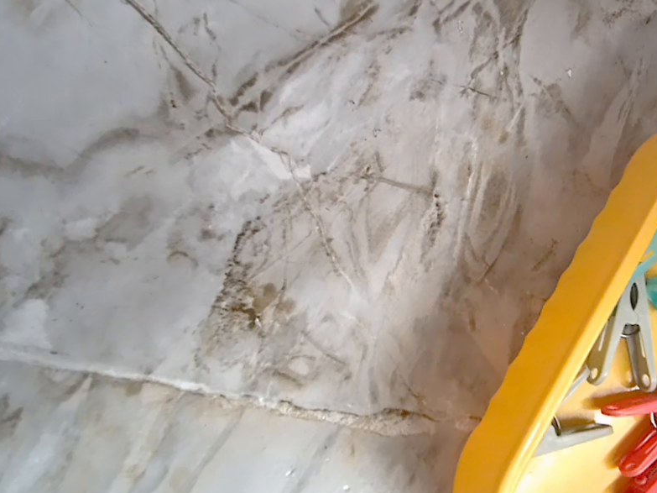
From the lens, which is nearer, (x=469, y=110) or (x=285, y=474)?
(x=285, y=474)

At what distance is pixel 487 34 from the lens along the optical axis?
0.834ft

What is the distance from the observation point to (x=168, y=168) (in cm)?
23.0

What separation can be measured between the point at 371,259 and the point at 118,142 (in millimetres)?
108

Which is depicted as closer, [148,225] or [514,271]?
[148,225]

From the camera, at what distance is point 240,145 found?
0.235 metres

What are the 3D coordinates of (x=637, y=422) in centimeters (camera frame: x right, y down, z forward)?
(14.5, 7.7, 24.9)

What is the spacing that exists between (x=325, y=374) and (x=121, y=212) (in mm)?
99

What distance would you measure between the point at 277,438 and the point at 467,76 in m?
0.168

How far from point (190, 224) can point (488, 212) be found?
0.417ft

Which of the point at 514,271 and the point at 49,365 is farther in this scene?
the point at 514,271

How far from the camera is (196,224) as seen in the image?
0.230 m

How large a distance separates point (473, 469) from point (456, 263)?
0.080 m

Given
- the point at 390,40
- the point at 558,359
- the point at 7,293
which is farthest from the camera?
the point at 390,40

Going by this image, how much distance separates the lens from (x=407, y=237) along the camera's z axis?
242 millimetres

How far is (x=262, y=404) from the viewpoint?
229 millimetres

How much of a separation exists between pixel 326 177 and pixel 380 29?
6.7cm

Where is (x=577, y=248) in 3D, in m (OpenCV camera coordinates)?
(0.117, 0.001, 0.252)

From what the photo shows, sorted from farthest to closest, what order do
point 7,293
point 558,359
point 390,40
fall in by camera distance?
1. point 390,40
2. point 7,293
3. point 558,359

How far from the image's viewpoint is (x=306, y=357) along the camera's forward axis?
0.233 meters

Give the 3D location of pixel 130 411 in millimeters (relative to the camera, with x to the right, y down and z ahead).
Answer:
(-72, 58, 223)

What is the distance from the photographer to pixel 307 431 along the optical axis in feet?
0.757

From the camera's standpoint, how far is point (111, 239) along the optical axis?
0.741 feet
